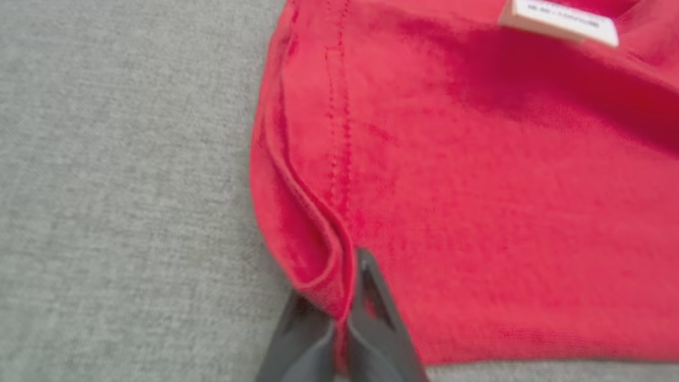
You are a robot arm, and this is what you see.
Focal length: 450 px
### Depth reading at pixel (150, 155)?
1. 7.2 inches 2. 4.5 inches
2

### the camera and pixel (488, 230) more than 7.8 inches apart?
1. No 2. Yes
1

### Give me the range from the camera to pixel (262, 221).
1. 6.8 inches 2. 11.5 inches 3. 4.0 inches 4. 19.6 inches
3

### How far away does pixel (505, 63) sit from the point where this was shot?
1. 6.0 inches 2. 8.5 inches
1

### distance from camera to pixel (648, 163)?
1. 23.1 inches 2. 11.3 inches 3. 2.7 inches 4. 5.5 inches
4

### please estimate depth for pixel (563, 18)
1. 8.1 inches 2. 5.6 inches 3. 17.5 inches 4. 11.9 inches
2

